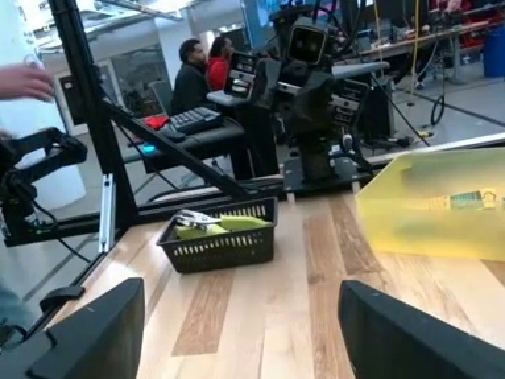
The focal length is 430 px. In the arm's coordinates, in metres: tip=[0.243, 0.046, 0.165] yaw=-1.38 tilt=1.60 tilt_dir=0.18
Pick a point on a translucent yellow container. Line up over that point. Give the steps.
Translucent yellow container: at (413, 229)
Where the gripper would land: below the image
Error right in the image ≈ 0.191 m
Error up in the image ≈ 0.348 m
Image right, in the arm's axes = (cos(yaw), sin(yaw)) = (cos(-1.38), sin(-1.38)) = (0.190, -0.982)
Image up, in the arm's axes = (-sin(yaw), cos(yaw)) = (0.982, 0.190)
Move = error right * image right + error up * image up = 0.191 * (0.190, -0.982) + 0.348 * (0.982, 0.190) = (0.378, -0.121) m
Goal = tip + move = (0.243, 0.046) + (0.378, -0.121) = (0.621, -0.075) m
Length of the move = sqrt(0.378^2 + (-0.121)^2) = 0.397 m
Lined up before the move (within 0.02 m)? 0.397 >= 0.02, so no
